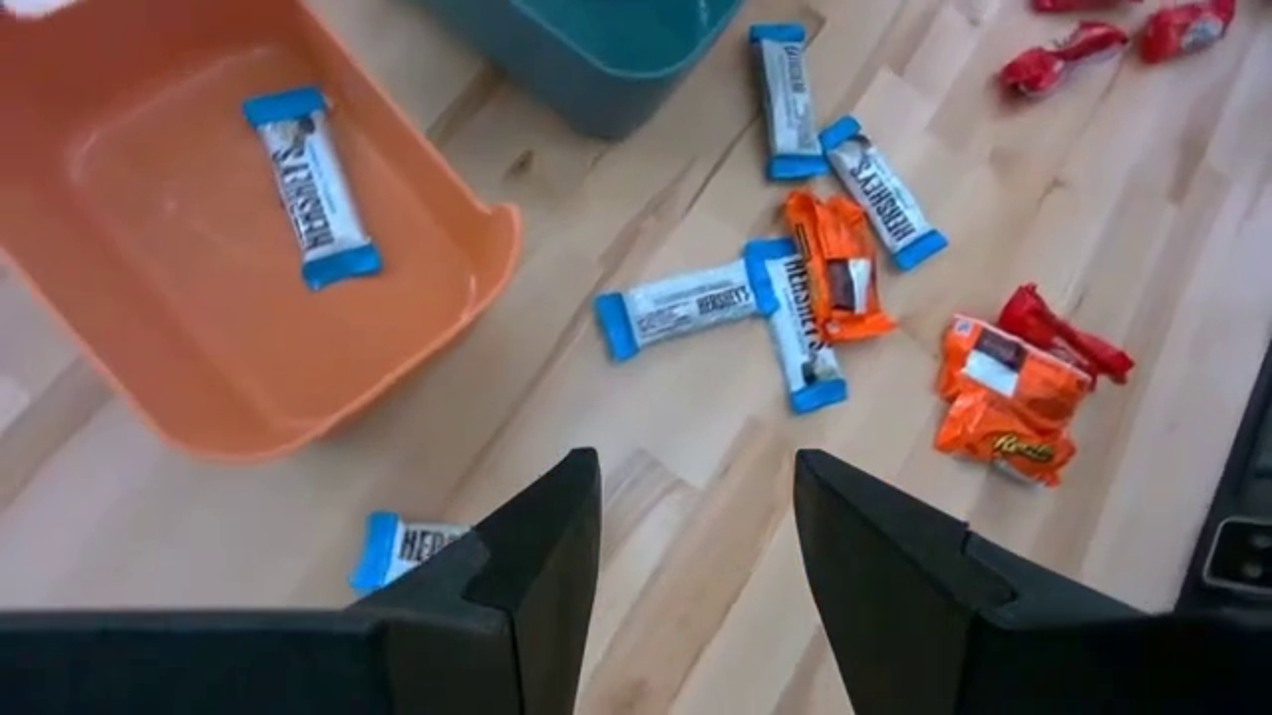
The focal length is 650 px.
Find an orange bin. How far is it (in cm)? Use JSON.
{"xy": [179, 259], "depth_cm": 28.6}
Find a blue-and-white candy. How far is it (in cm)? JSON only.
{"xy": [408, 541], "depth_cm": 28.2}
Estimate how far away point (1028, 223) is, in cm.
39.9
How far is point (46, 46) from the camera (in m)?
0.254
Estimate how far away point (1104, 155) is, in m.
0.422
